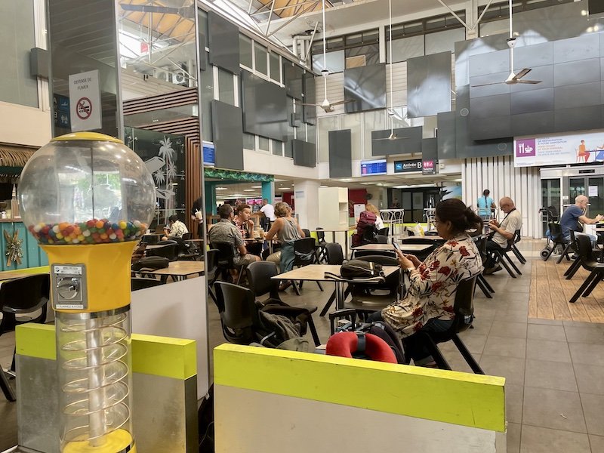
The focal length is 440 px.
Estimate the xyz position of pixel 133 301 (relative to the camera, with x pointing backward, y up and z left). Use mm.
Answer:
(-2354, -401, 901)

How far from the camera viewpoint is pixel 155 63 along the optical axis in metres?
2.47

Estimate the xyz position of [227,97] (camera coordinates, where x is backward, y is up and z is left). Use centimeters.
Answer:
(-1283, 375, 216)

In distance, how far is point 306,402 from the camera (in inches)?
58.3

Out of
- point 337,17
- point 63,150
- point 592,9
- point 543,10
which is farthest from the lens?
point 337,17

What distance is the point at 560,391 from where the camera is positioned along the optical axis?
2.93m

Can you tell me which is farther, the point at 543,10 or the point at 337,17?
the point at 337,17

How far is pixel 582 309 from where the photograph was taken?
5.12 m

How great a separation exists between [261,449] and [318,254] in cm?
659

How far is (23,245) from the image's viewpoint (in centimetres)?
678

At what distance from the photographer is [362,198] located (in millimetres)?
23531

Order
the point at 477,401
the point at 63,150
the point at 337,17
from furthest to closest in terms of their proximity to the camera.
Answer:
the point at 337,17, the point at 63,150, the point at 477,401

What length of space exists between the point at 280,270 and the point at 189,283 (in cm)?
396

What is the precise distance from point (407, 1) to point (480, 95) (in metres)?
4.22

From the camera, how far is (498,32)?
48.1 feet

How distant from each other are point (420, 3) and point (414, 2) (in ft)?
0.67

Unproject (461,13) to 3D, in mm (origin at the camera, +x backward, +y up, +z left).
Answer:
(-15227, 7340, -5515)

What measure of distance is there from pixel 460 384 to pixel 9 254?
7.14 m

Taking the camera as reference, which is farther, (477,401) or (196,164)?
(196,164)

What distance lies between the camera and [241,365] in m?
1.59

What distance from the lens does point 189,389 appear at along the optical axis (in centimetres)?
172

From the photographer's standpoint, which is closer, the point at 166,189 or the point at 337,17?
the point at 166,189

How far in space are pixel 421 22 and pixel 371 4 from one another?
7.68ft
